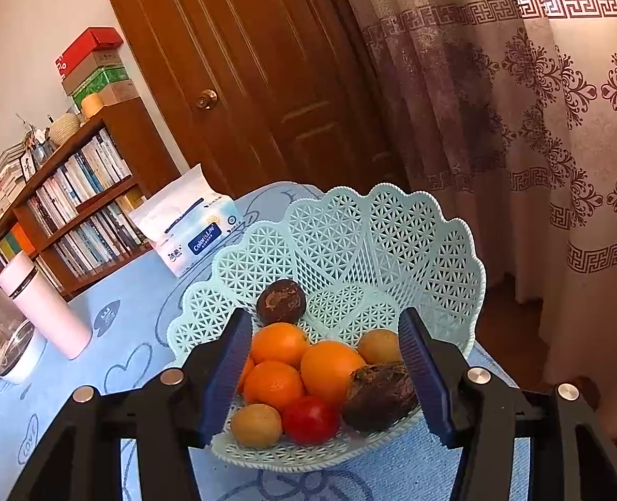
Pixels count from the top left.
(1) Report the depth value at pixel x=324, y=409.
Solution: 144 mm, roughly.
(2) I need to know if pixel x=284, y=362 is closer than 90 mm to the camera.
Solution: No
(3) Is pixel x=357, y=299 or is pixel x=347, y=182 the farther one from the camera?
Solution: Pixel x=347, y=182 is the farther one.
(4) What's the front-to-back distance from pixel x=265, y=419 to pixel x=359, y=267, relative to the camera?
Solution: 116 mm.
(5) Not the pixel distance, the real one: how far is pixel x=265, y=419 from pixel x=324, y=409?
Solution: Roughly 30 mm.
